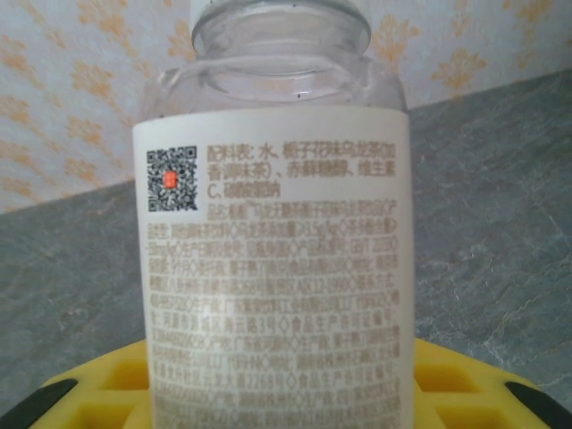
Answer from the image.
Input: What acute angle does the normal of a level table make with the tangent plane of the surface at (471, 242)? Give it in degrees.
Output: 90°
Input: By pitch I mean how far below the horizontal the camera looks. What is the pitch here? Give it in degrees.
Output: 50°
